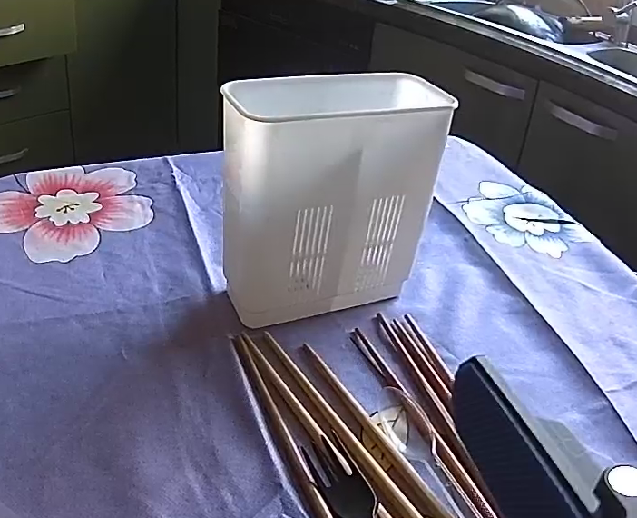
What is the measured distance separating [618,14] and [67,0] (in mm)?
1437

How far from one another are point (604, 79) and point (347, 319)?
0.661 metres

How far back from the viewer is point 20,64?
1430 mm

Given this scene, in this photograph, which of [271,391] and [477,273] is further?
[477,273]

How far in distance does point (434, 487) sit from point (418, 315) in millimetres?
148

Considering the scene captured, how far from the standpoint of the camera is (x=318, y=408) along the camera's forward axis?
33.3cm

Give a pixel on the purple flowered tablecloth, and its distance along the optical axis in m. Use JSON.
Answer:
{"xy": [88, 432], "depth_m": 0.293}

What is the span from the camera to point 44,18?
1331 mm

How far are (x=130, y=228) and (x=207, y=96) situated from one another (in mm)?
1366

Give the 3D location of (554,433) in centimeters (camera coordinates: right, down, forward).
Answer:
(4.2, 3.0, 8.8)

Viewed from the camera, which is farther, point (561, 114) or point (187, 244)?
point (561, 114)

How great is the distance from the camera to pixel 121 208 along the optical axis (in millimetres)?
483

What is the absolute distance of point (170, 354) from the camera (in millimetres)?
352

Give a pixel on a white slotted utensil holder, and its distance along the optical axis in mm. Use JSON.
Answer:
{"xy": [338, 195], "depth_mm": 338}

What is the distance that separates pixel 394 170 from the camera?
34.5 centimetres

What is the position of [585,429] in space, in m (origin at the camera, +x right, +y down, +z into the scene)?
(0.185, 0.117, 0.338)

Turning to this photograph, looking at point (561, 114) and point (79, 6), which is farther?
point (79, 6)

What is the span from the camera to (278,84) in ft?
1.124

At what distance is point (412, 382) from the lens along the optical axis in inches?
14.22
